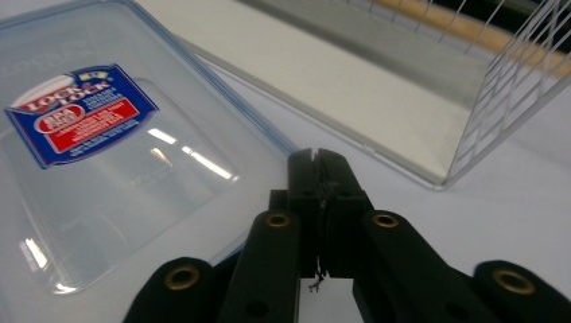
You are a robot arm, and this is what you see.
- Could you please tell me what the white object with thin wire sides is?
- It appears to be a wire basket or rack with a flat, pale base.
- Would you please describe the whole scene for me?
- A black gripper reaches in from the bottom of the view over a white surface. On the left is a clear plastic container or lid with a red and blue sticker, and at the upper right is a white wire basket with a flat base.
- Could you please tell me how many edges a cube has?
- A cube has 12 edges.
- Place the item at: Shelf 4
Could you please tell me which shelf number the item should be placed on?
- The item should be placed on shelf 4.
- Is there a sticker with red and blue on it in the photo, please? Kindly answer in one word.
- Yes
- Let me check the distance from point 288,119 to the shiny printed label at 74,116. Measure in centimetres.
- 14.2 centimetres
